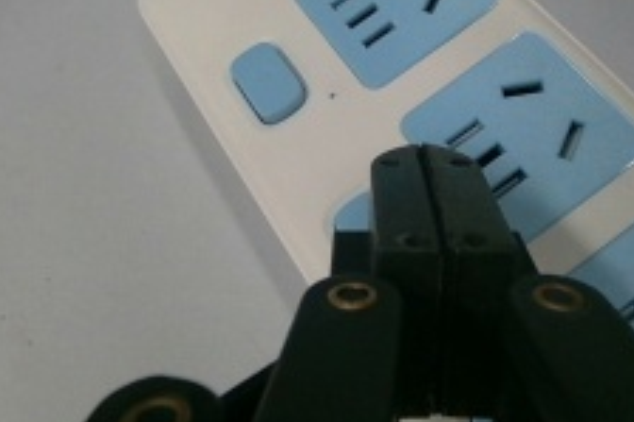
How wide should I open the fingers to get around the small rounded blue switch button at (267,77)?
12 millimeters

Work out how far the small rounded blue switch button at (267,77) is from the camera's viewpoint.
130 millimeters

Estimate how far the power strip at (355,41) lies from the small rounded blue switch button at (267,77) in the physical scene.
20 millimeters

